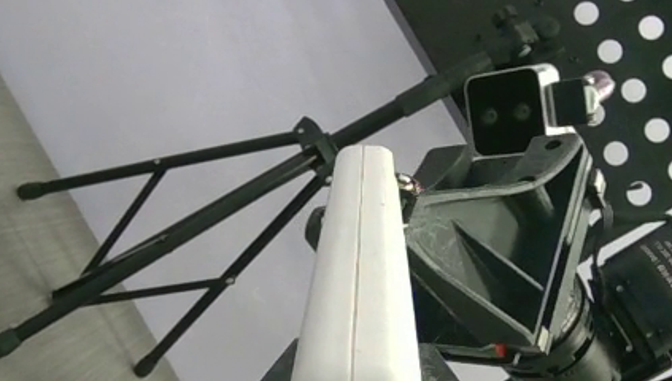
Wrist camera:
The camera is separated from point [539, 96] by 337 mm.
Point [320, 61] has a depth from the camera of 860 mm.
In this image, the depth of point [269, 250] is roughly 858 mm.
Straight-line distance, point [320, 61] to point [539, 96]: 547 mm.
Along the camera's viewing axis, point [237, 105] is 862 mm out.
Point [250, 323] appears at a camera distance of 857 mm.
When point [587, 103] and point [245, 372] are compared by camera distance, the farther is point [245, 372].
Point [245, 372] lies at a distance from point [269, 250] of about 158 mm.
